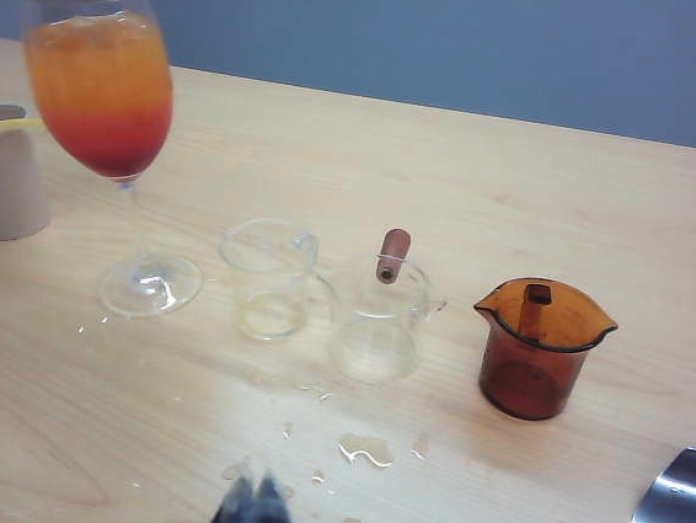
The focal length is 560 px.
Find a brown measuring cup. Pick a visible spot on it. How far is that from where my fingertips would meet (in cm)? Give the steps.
Where the fingertips would meet: at (257, 489), depth ~ 9.6 cm
Brown measuring cup: at (541, 347), depth ~ 28.0 cm
Forward = object depth - fingertip depth = 28.0 - 9.6 = 18.4 cm
Right of the fingertips ~ 12.5 cm
Down from the fingertips ~ 0.1 cm
Distance = sqrt(forward**2 + right**2 + down**2) = sqrt(18.4**2 + 12.5**2 + 0.1**2) = 22.2 cm
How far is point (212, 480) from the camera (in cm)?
28.8
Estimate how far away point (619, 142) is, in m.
0.611
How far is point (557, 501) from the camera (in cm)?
27.8
